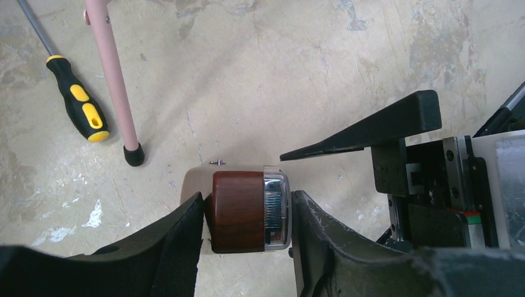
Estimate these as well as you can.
(1) If the end effector travels 0.26 meters straight along where it's pointed, does it stop short of the pink tripod leg? Yes or no?
Solution: no
(2) Quick one: is the pink tripod leg leftward of the tool tip? Yes or no?
Solution: yes
